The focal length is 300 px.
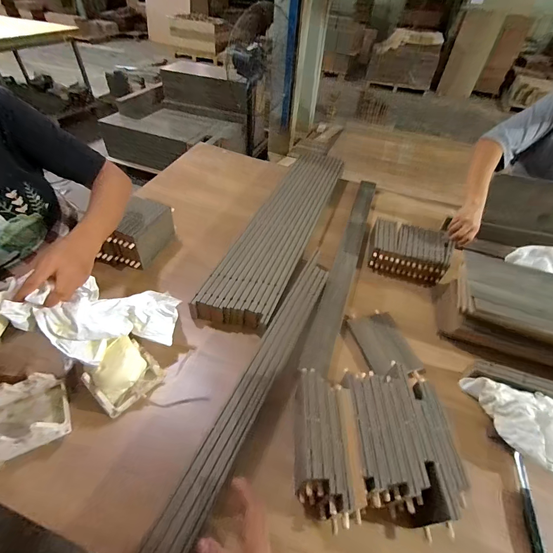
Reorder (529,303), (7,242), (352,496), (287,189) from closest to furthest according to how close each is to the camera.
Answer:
(352,496)
(7,242)
(529,303)
(287,189)

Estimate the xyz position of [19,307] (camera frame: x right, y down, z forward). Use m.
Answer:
(-0.385, 0.046, 0.445)

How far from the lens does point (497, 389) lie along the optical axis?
1.877ft

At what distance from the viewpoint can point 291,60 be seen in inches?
81.33

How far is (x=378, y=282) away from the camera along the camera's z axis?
0.844m

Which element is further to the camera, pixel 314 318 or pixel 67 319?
pixel 314 318

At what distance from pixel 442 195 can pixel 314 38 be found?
1.551m

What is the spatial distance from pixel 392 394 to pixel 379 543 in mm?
203

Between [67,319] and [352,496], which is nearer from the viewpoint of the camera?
[352,496]

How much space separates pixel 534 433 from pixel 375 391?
0.296 m

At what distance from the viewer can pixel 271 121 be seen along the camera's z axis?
8.024 feet

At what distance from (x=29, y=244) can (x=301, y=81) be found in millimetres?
2387

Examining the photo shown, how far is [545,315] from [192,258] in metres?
0.857

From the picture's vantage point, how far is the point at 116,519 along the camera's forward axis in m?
0.452

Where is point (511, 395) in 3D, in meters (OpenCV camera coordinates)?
(0.443, 0.224, 0.559)

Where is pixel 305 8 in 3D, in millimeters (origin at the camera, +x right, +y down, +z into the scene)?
(190, -1754, 1940)

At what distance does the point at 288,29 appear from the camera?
188.2cm

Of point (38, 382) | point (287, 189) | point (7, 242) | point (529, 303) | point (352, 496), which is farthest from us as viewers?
point (287, 189)

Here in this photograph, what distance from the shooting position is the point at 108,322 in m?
0.529

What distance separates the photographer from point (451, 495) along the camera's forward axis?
0.394 metres

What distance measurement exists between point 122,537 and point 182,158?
1.139 meters

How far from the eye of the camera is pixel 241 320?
0.670 metres

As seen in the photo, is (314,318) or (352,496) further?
(314,318)
